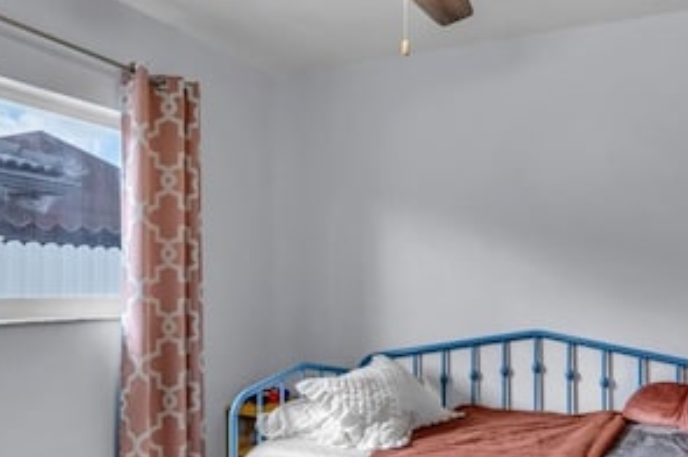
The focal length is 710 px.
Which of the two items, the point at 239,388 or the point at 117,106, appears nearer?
the point at 117,106

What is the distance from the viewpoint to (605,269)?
3.23 meters

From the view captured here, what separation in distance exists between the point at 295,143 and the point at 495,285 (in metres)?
1.42

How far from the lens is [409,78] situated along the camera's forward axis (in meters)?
3.81

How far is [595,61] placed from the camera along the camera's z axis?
333 cm

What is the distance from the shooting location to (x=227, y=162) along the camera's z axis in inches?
144

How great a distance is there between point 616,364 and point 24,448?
2.47m

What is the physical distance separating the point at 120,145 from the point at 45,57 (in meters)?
0.47

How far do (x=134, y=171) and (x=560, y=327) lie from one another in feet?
6.62

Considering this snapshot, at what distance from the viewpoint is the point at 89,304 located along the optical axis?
115 inches

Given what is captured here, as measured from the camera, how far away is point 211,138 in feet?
11.7

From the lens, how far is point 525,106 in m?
3.48

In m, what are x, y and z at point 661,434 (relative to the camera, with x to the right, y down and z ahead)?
(1.21, 0.79, 2.60)

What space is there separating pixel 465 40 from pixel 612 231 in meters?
1.19

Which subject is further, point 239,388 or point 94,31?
point 239,388

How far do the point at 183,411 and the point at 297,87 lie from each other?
77.5 inches

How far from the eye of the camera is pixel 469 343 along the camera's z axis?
347 cm

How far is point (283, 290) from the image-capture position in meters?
3.96

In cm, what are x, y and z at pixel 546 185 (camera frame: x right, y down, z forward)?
(98, -20, 340)

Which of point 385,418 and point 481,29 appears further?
point 481,29

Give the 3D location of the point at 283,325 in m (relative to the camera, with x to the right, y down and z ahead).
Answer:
(-0.33, 0.54, 3.94)
